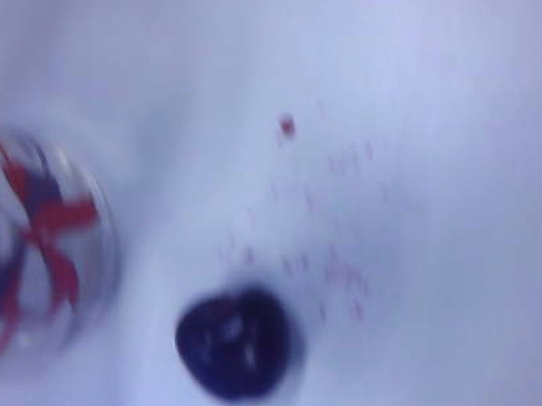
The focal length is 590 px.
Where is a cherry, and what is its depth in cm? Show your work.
Location: (237, 342)
Opposite edges: (192, 376), (286, 313)
Apparent span = sqrt((286 - 192)**2 + (376 - 313)**2) = 113 px
Real span ~ 2.9 cm
Distance from the camera = focal length * real span / apparent span = 590 * 2.9 / 113 = 15.1 cm
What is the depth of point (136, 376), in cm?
17.7
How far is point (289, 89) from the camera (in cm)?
16.7
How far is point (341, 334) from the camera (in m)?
0.158
